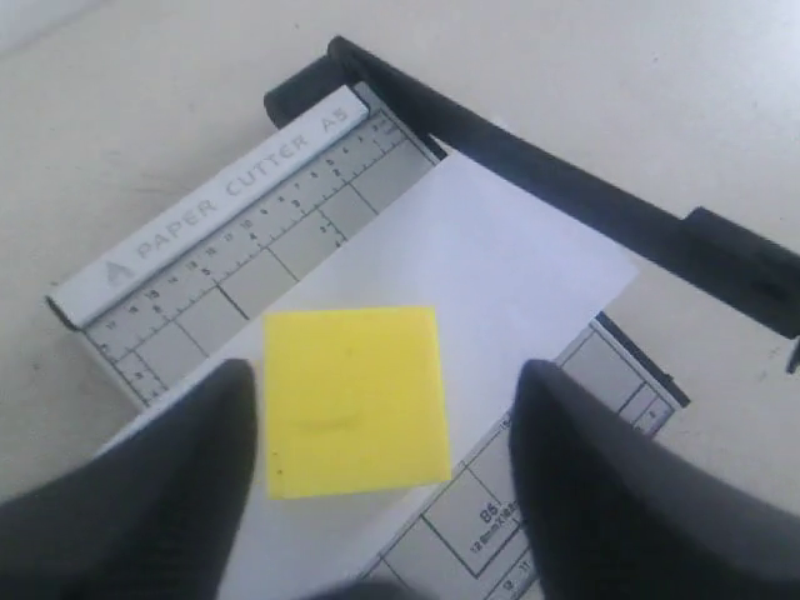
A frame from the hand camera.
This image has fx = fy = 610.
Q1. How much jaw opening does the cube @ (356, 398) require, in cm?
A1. 6.1

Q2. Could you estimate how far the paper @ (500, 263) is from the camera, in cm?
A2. 28.9

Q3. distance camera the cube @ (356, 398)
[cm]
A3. 20.9

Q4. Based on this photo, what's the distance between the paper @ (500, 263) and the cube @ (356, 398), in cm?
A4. 11.2

